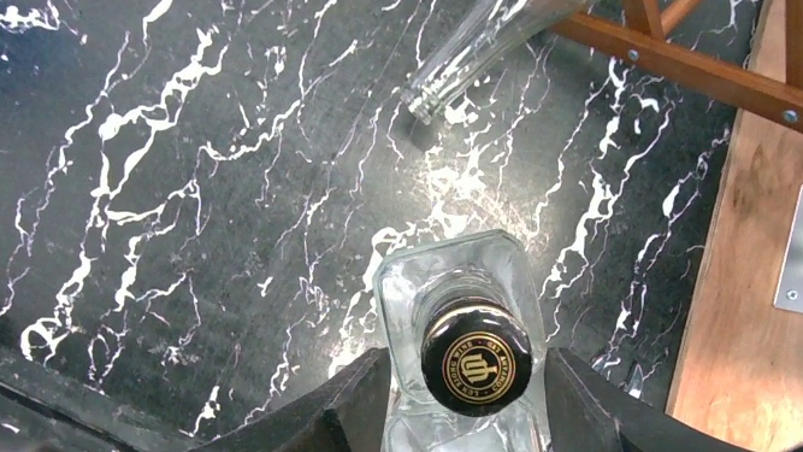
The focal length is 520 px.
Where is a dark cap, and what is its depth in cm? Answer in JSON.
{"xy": [477, 350], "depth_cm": 12.9}
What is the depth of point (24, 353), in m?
0.390
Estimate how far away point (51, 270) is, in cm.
38.6
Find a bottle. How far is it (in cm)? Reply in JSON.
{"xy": [480, 439], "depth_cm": 20.4}
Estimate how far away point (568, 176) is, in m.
0.408
